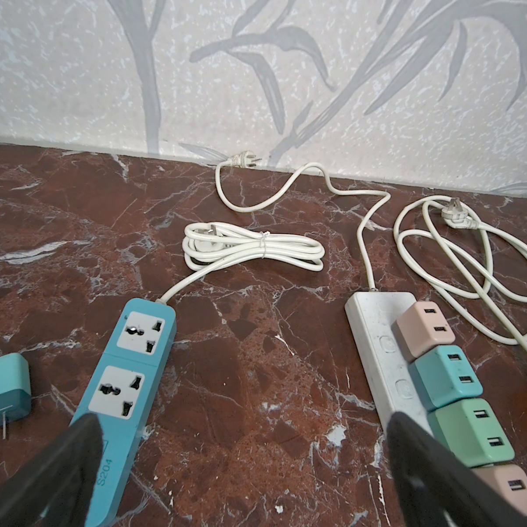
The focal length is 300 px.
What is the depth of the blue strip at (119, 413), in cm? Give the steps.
True size ~ 5.4 cm
Endpoints: (81, 399), (146, 423)
Size in the image = sqrt((146 - 81)**2 + (423 - 399)**2) = 69 px
Distance = focal length * true size / size in the image = 300 * 5.4 / 69 = 23.5 cm
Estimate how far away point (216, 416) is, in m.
0.269
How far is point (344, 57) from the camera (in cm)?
41.5
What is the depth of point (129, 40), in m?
0.383
